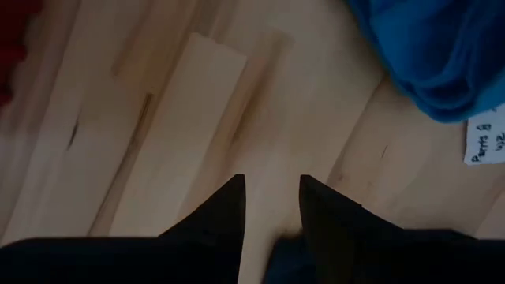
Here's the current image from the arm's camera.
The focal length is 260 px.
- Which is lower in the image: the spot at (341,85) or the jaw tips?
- the jaw tips
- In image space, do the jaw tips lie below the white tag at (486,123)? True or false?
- true
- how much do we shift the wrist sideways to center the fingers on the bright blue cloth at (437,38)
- 9.1 cm to the right
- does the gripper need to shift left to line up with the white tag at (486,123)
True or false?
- false
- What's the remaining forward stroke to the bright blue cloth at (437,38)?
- approximately 5.5 cm
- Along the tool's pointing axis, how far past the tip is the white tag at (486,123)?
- approximately 8.9 cm
